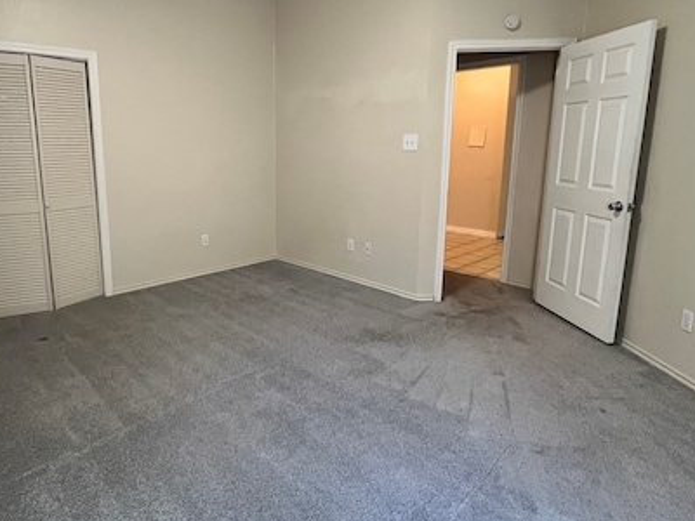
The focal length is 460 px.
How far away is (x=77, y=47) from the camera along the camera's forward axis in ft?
10.1

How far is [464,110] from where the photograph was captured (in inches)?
261

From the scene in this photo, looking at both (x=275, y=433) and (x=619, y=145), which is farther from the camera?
(x=619, y=145)

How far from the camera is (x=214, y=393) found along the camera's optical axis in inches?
94.9

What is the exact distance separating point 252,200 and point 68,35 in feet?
7.49

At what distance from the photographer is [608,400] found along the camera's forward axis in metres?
2.68

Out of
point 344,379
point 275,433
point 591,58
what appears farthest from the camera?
point 591,58

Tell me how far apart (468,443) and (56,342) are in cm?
252

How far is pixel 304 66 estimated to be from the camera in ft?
14.2

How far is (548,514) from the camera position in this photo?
1.87 metres

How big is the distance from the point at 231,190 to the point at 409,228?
1818mm

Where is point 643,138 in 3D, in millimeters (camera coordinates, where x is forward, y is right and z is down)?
(3116, 1753, -770)

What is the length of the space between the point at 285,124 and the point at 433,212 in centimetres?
186

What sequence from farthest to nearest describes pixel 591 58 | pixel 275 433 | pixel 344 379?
1. pixel 591 58
2. pixel 344 379
3. pixel 275 433

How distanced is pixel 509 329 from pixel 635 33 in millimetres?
1965

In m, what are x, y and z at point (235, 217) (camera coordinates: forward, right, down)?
(4.60, -1.19, -0.45)

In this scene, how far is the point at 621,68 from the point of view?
305 cm

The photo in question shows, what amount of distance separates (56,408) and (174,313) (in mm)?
1315

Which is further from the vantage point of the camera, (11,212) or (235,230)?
(235,230)

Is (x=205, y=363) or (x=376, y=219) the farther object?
(x=376, y=219)

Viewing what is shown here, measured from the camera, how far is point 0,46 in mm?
2661

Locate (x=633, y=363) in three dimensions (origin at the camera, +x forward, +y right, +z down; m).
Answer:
(3.11, 1.62, 0.58)

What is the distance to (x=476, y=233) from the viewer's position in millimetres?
6804
